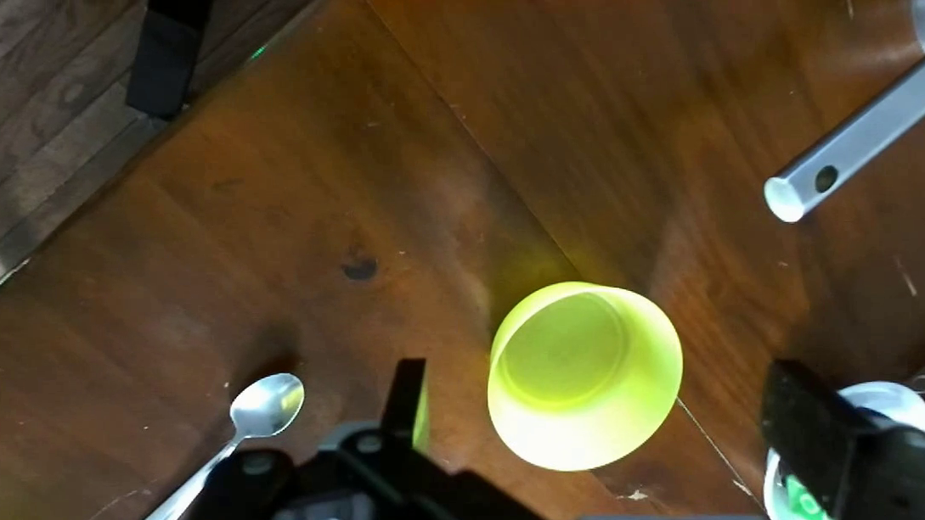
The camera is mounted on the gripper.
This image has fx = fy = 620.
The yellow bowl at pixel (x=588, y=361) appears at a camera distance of 413 millimetres.
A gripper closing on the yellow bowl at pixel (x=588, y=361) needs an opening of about 115 millimetres.
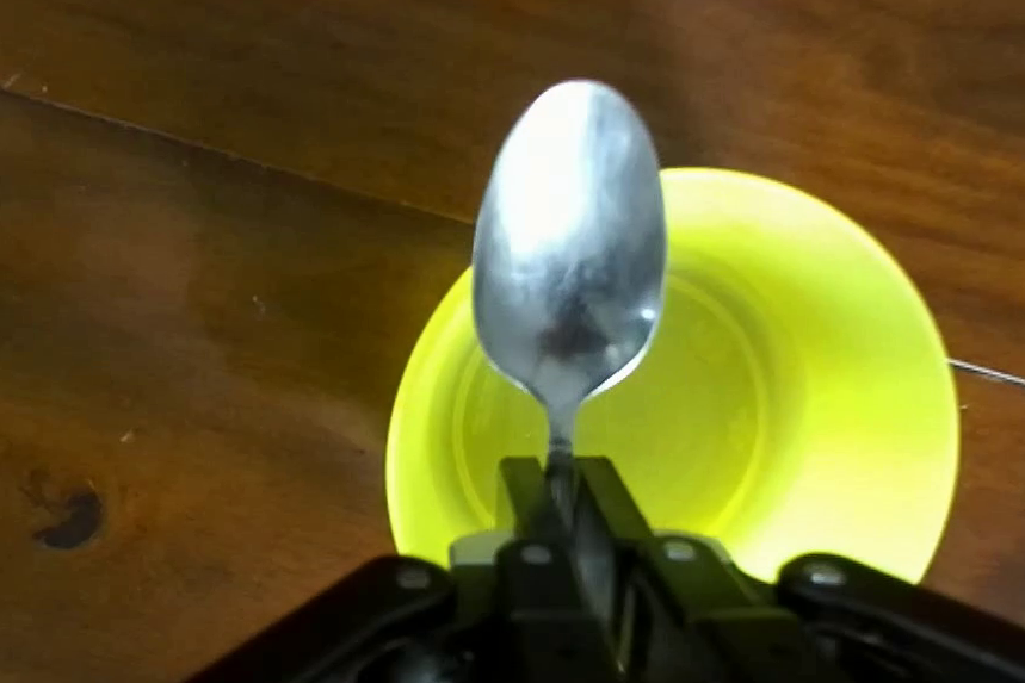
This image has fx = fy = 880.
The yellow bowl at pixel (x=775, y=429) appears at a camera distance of 221 millimetres.
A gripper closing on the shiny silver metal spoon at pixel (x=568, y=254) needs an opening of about 34 millimetres.
